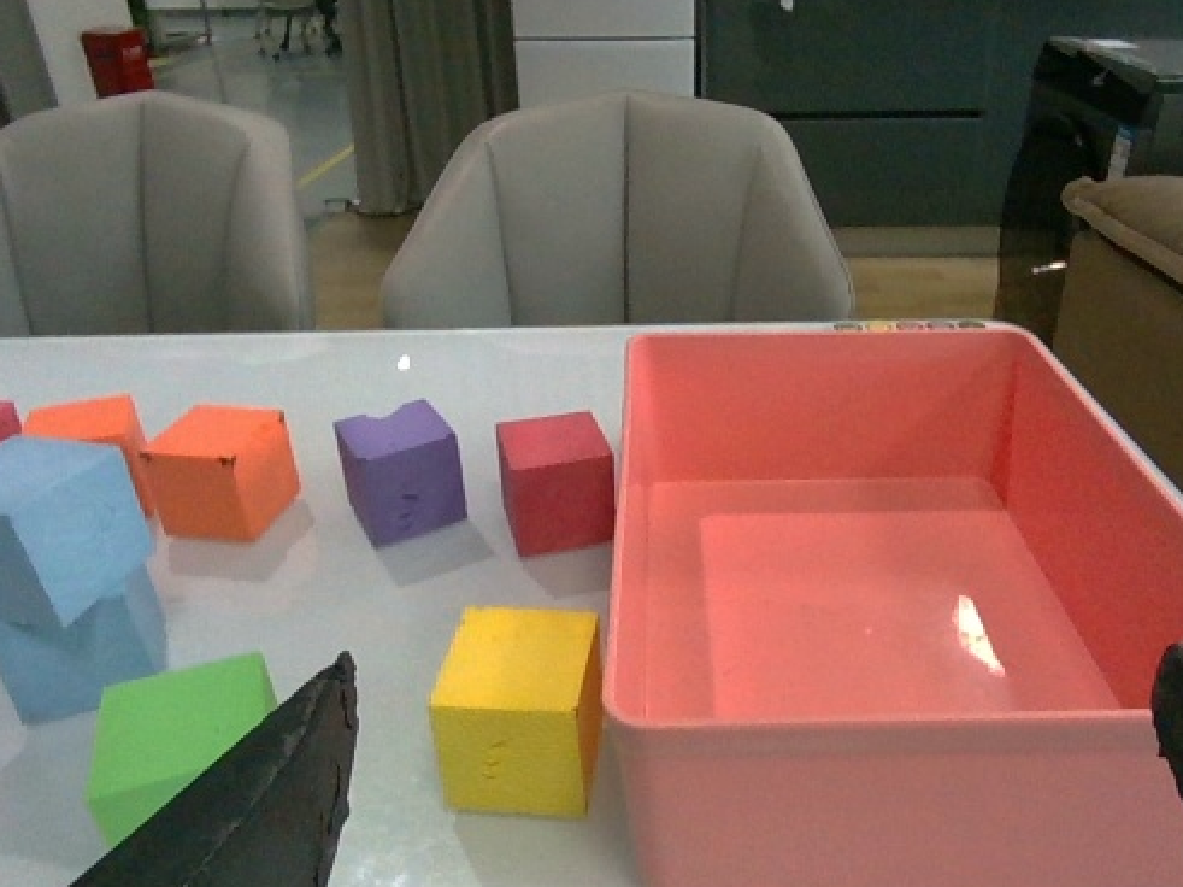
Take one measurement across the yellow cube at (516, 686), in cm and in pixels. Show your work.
True size ≈ 8.6 cm
Endpoints: (511, 813), (520, 609)
Size in pixels = √((520 − 511)² + (813 − 609)²) = 204 px
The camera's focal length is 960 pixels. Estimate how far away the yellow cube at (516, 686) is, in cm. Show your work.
Distance = focal length × true size ÷ size in pixels = 960 × 8.6 ÷ 204 = 40.5 cm
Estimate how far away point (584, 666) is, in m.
0.395
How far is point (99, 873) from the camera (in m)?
0.070
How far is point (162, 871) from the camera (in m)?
0.070
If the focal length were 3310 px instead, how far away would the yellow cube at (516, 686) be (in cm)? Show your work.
Distance = focal length × true size ÷ size in pixels = 3310 × 8.6 ÷ 204 = 139.5 cm
